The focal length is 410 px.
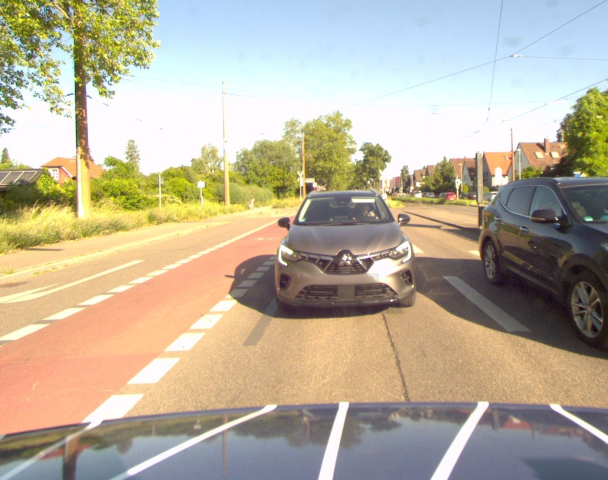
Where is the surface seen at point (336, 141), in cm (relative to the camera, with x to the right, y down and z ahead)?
(664, -1915, 7788)

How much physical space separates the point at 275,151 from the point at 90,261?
5386 cm

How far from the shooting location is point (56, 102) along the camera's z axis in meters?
13.6

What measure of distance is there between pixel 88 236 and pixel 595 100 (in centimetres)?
4391

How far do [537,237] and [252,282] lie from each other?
5136mm

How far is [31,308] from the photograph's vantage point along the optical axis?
7.09m

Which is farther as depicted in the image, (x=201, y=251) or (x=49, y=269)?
(x=201, y=251)

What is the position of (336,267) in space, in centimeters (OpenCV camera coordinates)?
(39, 30, 469)

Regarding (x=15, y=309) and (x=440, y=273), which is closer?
(x=15, y=309)

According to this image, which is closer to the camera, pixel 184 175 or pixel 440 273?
pixel 440 273

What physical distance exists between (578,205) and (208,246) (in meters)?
11.4

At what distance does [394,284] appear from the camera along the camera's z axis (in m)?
4.69

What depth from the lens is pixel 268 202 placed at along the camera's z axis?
4820 cm

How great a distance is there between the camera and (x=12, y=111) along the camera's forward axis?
13417 mm

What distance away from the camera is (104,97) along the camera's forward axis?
1434 cm

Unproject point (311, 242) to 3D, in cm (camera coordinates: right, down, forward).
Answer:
(12, 1, 541)

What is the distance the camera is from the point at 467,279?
7463 mm

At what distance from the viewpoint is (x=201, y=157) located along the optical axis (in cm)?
7623

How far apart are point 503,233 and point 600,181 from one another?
134ft

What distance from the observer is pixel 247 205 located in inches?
1464

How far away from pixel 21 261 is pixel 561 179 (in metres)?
49.1

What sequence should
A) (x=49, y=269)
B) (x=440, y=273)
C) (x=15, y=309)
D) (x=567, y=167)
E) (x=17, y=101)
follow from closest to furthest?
(x=15, y=309), (x=440, y=273), (x=49, y=269), (x=17, y=101), (x=567, y=167)

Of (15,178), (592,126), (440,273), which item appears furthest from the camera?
(592,126)
